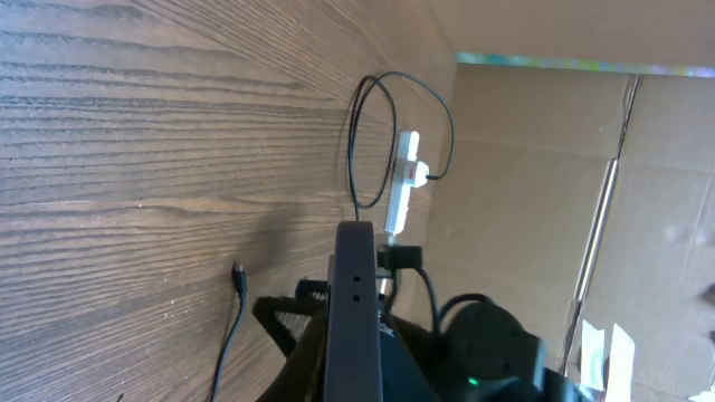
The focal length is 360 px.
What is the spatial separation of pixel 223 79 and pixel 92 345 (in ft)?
0.691

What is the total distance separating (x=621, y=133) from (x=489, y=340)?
0.889m

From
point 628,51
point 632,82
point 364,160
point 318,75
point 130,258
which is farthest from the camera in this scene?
point 632,82

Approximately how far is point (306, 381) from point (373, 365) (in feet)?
0.052

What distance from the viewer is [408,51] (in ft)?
2.173

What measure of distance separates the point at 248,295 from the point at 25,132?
242mm

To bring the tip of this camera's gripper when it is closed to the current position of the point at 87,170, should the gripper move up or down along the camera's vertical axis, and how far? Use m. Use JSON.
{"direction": "up", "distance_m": 0.052}

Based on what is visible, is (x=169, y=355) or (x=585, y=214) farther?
(x=585, y=214)

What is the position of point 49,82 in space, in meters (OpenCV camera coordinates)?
(-0.161, -0.062, 0.187)

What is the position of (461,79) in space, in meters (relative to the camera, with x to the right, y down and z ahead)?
(0.298, -0.351, 1.042)

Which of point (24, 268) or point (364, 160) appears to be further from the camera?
point (364, 160)

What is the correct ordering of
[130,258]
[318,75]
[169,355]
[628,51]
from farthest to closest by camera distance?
[628,51]
[318,75]
[169,355]
[130,258]

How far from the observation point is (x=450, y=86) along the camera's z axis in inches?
40.28

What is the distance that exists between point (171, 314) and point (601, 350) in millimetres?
1063

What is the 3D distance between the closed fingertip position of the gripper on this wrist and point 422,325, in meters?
1.116

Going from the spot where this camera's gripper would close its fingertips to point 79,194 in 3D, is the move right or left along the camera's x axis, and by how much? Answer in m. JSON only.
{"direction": "left", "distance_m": 0.162}

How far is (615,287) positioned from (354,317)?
1080mm

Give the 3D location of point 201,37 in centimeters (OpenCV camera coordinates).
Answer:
(-11.5, -12.0, 26.4)

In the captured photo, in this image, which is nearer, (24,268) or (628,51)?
(24,268)

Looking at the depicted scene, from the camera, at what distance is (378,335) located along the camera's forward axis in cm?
7.7

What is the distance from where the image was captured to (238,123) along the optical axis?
12.39 inches

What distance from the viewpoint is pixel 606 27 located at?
693mm

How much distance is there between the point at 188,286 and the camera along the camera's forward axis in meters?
0.298

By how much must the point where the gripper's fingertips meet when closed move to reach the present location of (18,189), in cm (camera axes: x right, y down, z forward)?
(-17.3, -4.0, 8.9)

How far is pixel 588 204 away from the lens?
3.057ft

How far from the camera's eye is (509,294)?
102.4 centimetres

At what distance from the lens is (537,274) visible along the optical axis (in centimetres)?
99.1
